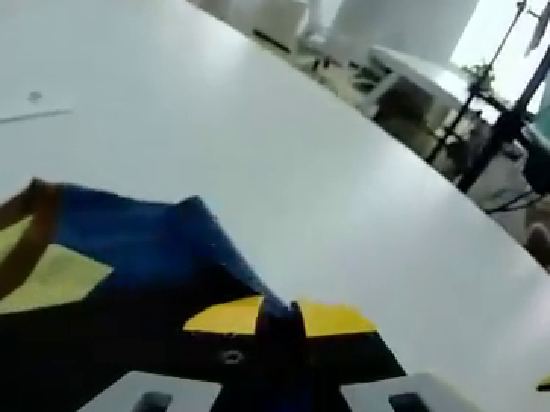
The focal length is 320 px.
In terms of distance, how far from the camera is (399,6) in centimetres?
344.7

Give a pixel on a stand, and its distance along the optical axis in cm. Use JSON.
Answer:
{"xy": [511, 123], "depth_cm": 56.0}

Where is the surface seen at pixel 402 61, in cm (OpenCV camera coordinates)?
(78.2, -86.2, 170.8)

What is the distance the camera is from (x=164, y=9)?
605mm

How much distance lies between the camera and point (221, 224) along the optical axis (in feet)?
0.749

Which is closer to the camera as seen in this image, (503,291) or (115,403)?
(115,403)

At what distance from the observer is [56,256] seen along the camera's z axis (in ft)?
0.488

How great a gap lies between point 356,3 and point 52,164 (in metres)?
4.678

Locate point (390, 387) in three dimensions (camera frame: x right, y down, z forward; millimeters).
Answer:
(28, 46, 67)

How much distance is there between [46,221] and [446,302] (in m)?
0.313

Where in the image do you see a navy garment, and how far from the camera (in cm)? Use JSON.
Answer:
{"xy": [82, 293], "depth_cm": 14.3}

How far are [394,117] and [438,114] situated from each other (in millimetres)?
394

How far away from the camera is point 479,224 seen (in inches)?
15.41

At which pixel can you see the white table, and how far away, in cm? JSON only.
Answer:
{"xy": [234, 111], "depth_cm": 35.7}

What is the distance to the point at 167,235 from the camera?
19.4 centimetres

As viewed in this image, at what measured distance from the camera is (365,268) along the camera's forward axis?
248 millimetres

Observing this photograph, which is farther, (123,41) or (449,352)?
(123,41)

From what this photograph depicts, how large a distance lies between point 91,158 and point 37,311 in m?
0.135

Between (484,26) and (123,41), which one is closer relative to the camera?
(123,41)

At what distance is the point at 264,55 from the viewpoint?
1.855 feet
